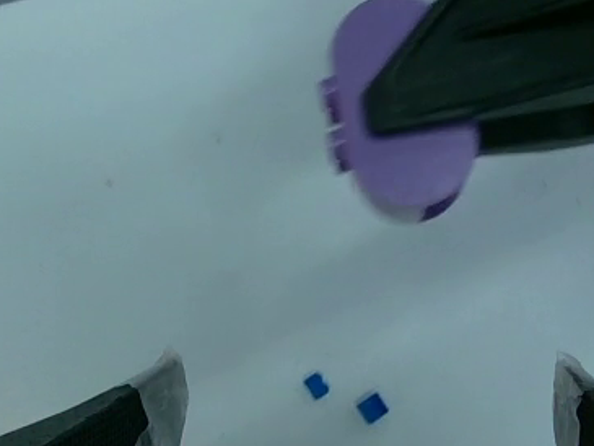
Projected onto the approach axis, the distance from the fingertips to the purple lego at 410,174 comes to 0.061 metres.
The side offset from the fingertips to the purple lego at 410,174 works out to 0.011 metres right.
